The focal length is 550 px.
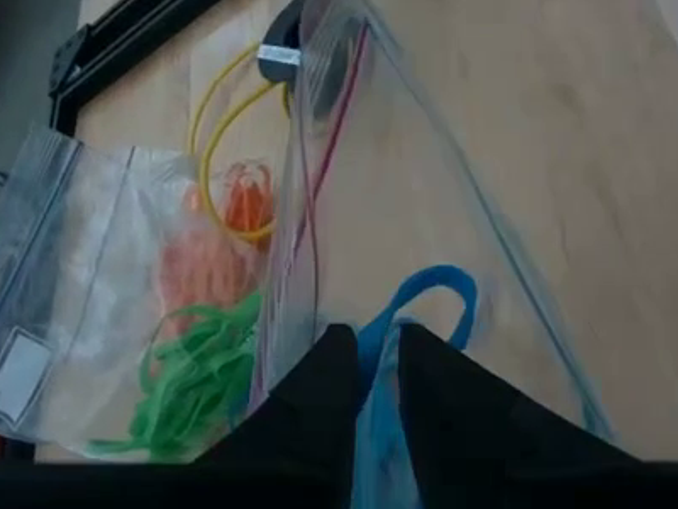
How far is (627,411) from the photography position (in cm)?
20.1

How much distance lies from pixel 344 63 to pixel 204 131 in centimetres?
13.3

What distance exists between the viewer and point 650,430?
0.195 metres

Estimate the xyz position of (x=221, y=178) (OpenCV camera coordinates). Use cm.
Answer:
(-7.3, -4.6, 33.7)

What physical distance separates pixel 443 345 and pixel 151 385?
230 millimetres

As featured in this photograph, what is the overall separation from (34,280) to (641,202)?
0.287 meters

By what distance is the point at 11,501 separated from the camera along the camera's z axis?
0.115ft

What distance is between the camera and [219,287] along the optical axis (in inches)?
12.44

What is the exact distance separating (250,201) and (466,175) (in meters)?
0.128

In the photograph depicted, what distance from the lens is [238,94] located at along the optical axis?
402 mm

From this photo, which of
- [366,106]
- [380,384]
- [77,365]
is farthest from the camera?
[366,106]

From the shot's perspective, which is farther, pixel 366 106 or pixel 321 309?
pixel 366 106

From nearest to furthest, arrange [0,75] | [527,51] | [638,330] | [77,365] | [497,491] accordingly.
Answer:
[497,491] → [638,330] → [527,51] → [77,365] → [0,75]

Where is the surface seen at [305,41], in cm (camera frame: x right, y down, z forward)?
(-1.9, -12.4, 31.8)

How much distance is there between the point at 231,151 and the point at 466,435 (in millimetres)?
342

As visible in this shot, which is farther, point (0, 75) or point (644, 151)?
point (0, 75)

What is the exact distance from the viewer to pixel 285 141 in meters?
0.354

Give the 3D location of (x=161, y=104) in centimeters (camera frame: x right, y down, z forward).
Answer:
(-15.0, -12.7, 46.1)

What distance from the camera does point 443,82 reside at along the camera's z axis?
29.5 centimetres

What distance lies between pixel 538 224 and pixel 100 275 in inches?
8.85

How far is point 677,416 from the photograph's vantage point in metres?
0.192

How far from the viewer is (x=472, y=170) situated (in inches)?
10.61
